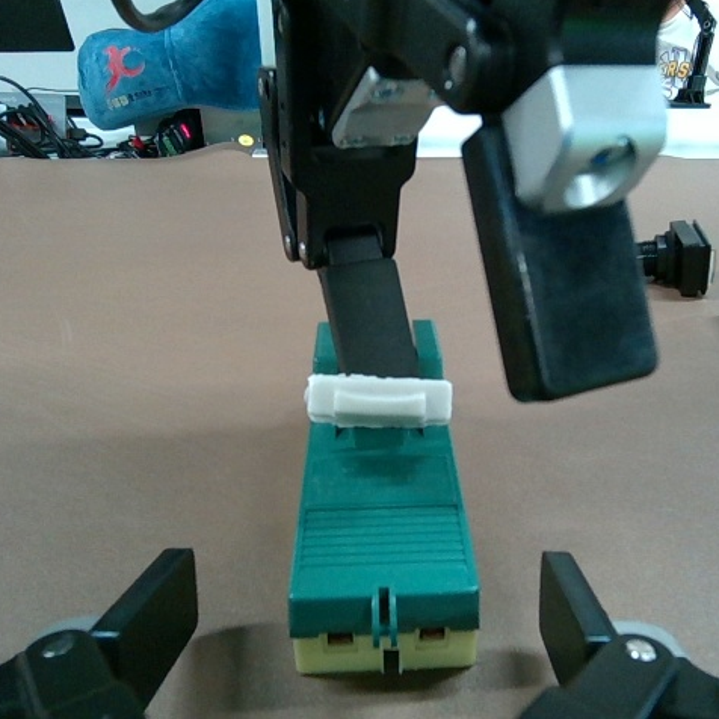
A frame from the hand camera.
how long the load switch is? 0.067 m
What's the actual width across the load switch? 0.041 m
